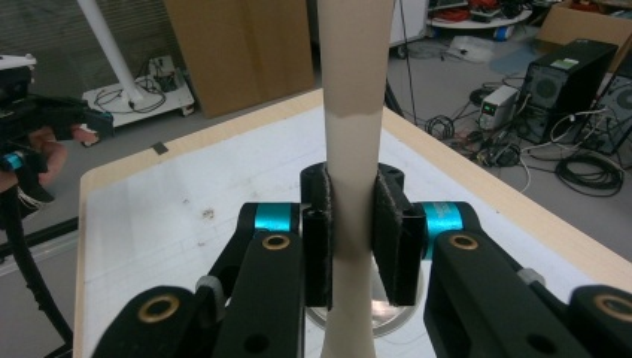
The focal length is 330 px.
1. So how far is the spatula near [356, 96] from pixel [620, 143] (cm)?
~181.2 cm
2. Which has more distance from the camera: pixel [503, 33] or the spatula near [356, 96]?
That's pixel [503, 33].
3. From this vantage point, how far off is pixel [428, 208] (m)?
Somewhere near 0.080 m.
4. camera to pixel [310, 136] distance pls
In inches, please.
It's 23.7 in away.
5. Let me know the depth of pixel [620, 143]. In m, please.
The depth is 1.357 m.
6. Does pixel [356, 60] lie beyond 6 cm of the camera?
Yes.
